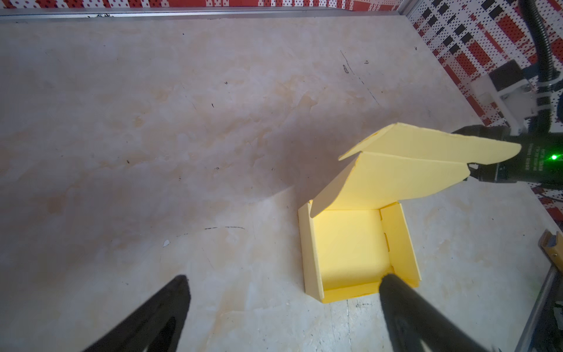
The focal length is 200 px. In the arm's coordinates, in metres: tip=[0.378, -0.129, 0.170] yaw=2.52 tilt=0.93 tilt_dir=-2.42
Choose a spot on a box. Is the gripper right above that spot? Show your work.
Box: at (409, 162)
Where the gripper would land: (244, 279)
Error right in the picture ≈ 0.128 m
Error up in the picture ≈ 0.091 m
Picture right, in the arm's axes = (cos(yaw), sin(yaw)) = (cos(2.52), sin(2.52)) = (-0.813, 0.582)
Picture up, in the arm's axes = (-sin(yaw), cos(yaw)) = (-0.582, -0.813)
Move = error right * picture right + error up * picture up = 0.128 * (-0.813, 0.582) + 0.091 * (-0.582, -0.813) = (-0.157, 0.001) m
New position = tip + move = (0.378, -0.129) + (-0.157, 0.001) = (0.221, -0.128) m
Length of the move = sqrt((-0.157)^2 + 0.001^2) = 0.157 m
Lined up (within 0.02 m)? 0.157 >= 0.02, so no
